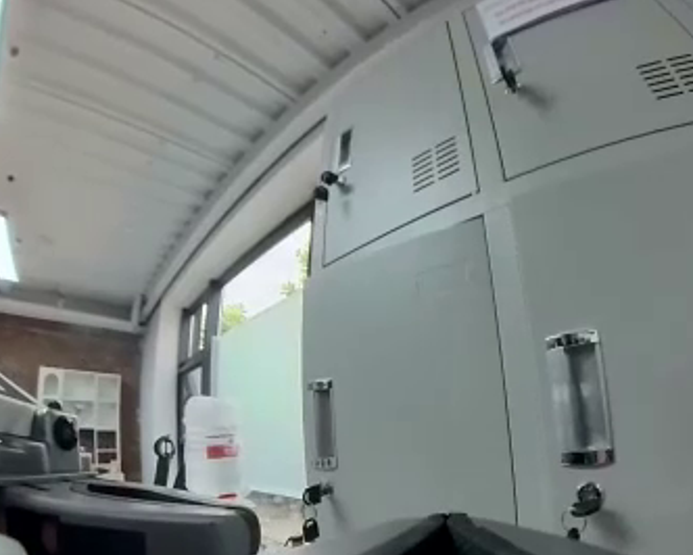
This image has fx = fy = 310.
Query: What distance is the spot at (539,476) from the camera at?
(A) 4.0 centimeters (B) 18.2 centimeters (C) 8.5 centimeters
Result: B
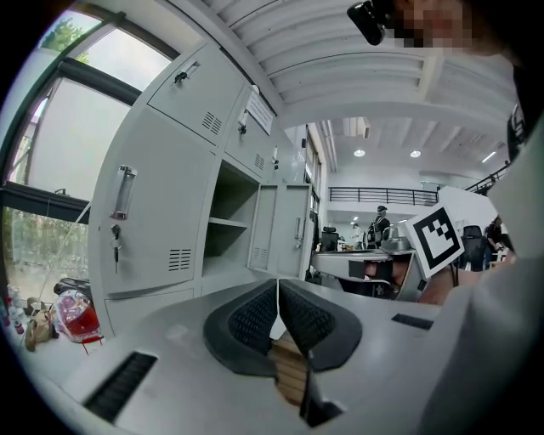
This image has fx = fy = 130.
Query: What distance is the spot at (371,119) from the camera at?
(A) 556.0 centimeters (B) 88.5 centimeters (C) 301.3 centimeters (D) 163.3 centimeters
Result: C
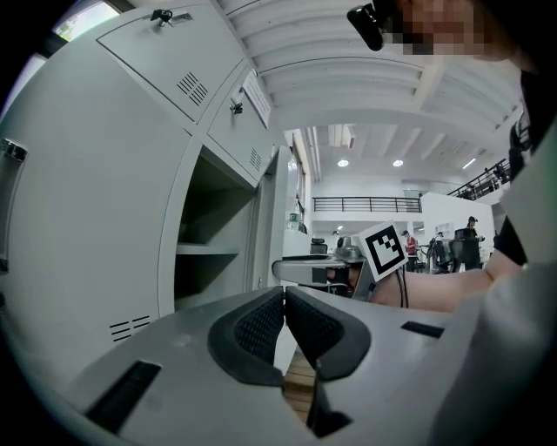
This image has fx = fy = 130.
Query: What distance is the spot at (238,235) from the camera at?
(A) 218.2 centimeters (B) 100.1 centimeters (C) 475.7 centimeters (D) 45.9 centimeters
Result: D
